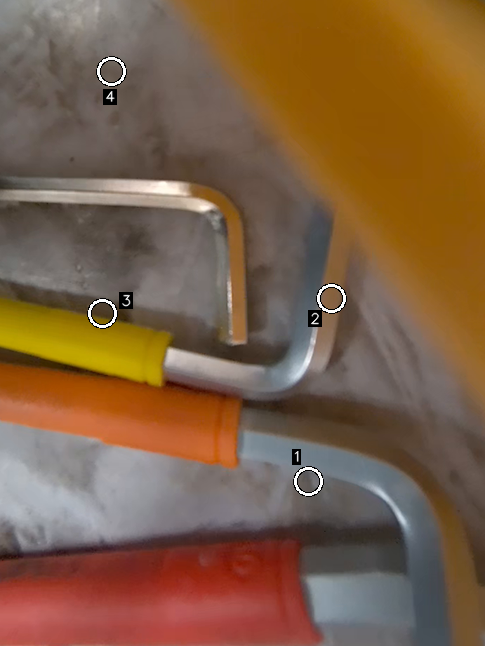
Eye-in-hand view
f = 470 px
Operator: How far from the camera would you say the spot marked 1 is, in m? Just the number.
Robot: 0.096
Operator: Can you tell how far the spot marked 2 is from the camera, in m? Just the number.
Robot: 0.084
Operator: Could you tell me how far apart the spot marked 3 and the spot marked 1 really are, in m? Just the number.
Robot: 0.046
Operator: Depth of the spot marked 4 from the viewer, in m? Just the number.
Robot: 0.077
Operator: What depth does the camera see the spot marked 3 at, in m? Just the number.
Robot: 0.093
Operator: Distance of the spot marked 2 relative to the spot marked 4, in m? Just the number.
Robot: 0.055
